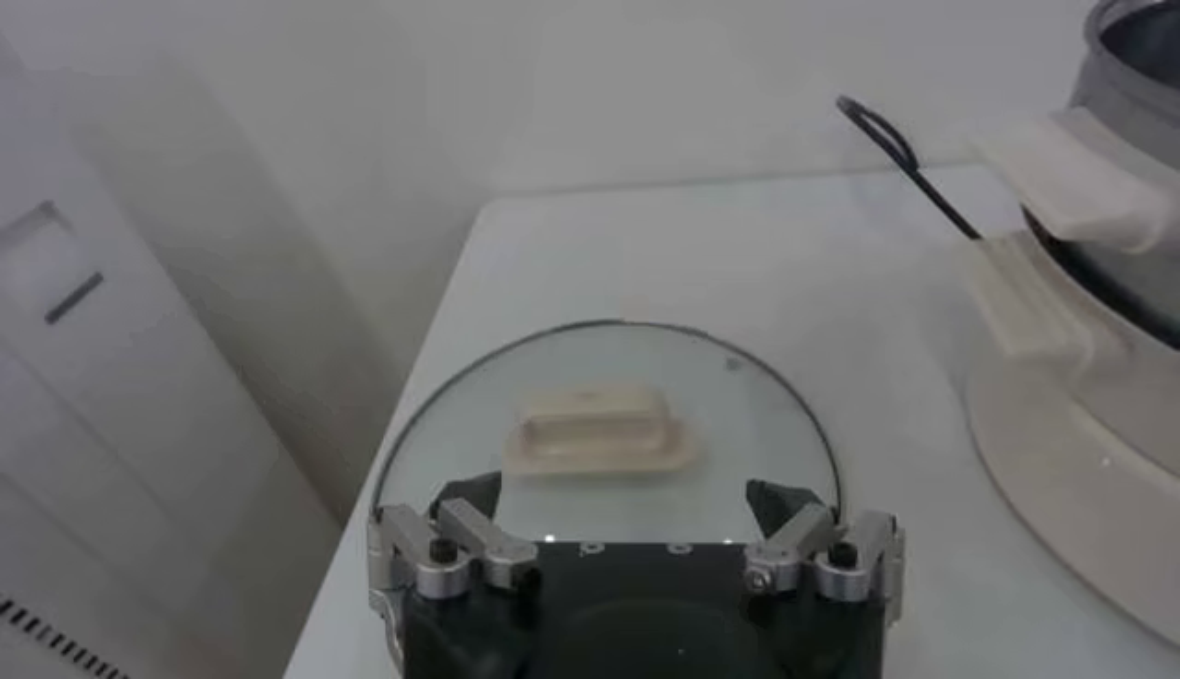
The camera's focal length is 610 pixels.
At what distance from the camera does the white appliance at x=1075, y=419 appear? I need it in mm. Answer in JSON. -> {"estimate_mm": 259}
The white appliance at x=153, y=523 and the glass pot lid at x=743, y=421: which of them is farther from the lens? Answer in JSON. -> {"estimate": "white appliance"}
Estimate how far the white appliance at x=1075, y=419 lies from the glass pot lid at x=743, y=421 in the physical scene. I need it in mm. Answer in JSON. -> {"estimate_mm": 167}
